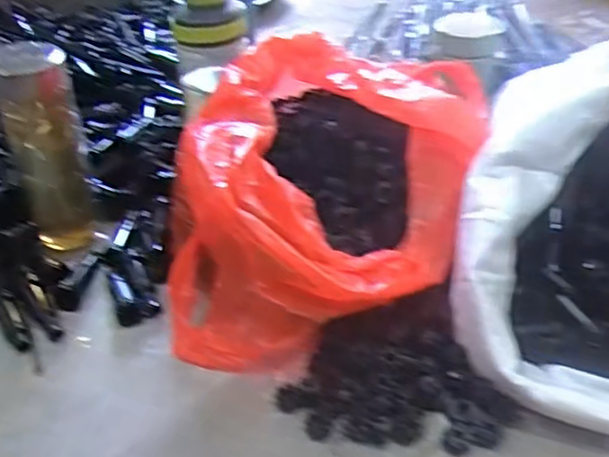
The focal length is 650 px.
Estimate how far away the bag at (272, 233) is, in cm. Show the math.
Edge pixels: (279, 36), (279, 371)
True size: about 27.5 cm
Size in pixels = 371 - 36 = 335 px
Depth = focal length * true size / size in pixels = 650 * 27.5 / 335 = 53.4 cm
